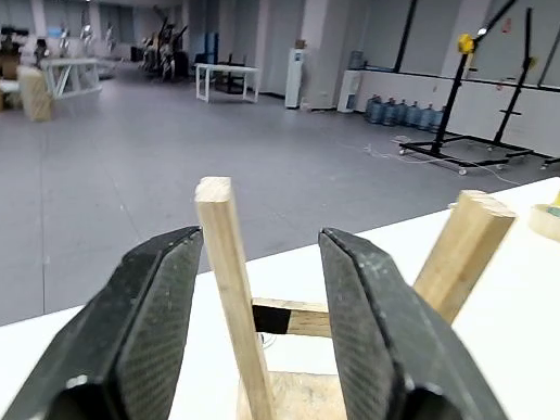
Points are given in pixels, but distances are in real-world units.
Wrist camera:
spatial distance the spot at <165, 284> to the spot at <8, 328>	38 cm.
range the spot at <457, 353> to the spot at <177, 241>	6 cm.
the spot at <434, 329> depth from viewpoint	6 cm.
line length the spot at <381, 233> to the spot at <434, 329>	58 cm.
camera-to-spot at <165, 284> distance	7 cm.
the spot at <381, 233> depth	62 cm.
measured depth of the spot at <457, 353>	6 cm.
